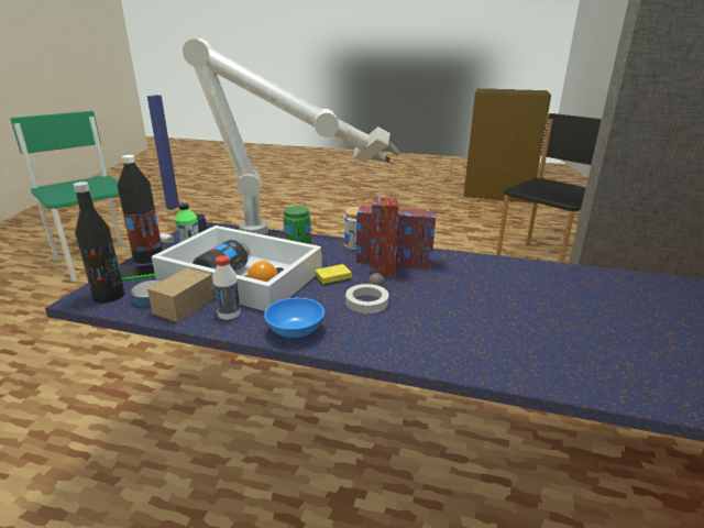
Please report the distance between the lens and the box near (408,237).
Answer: Approx. 53.0 inches
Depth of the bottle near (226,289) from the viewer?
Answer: Approx. 43.0 inches
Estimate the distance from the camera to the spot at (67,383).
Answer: Approx. 73.7 inches
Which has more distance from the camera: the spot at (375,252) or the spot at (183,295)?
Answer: The spot at (375,252)
